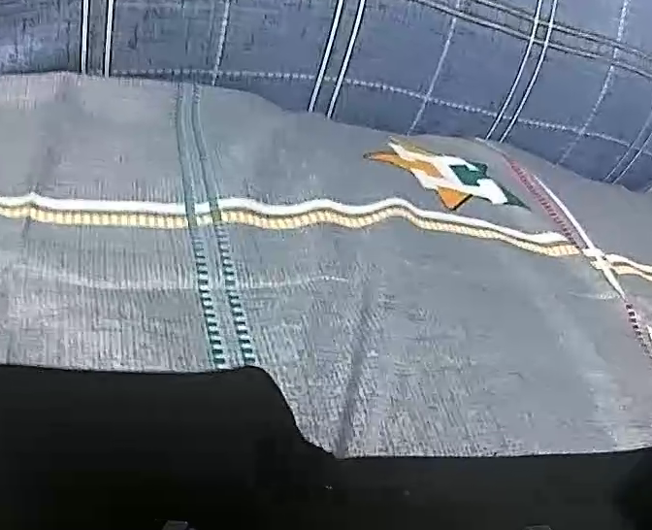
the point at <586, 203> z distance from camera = 41 centimetres
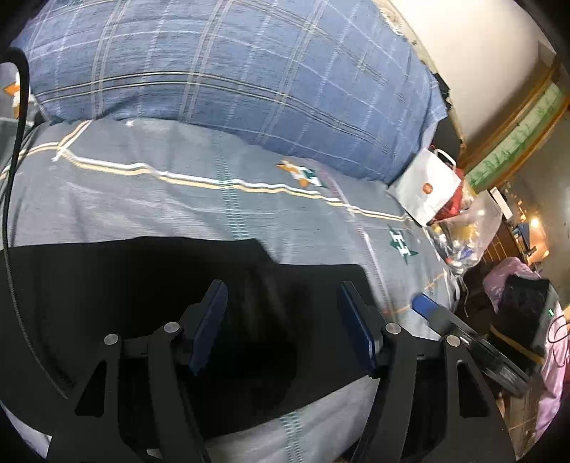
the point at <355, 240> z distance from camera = 34 centimetres
